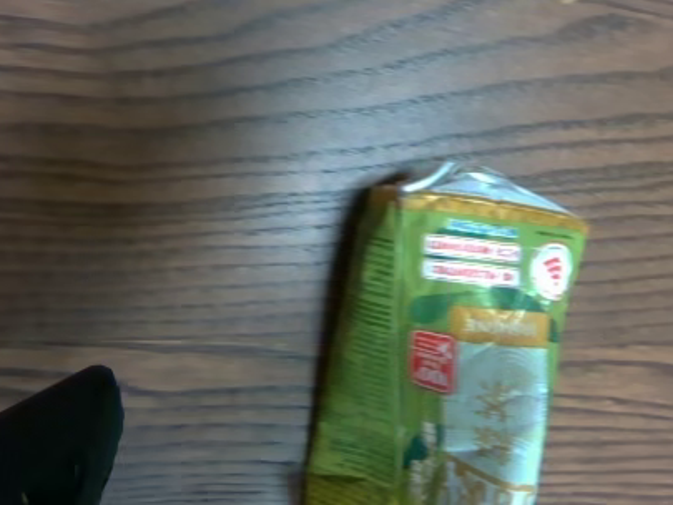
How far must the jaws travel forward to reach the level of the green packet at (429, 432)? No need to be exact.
3 cm along the approach axis.
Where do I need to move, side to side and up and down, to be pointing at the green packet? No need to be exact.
Shift 1 cm to the right and 4 cm down.
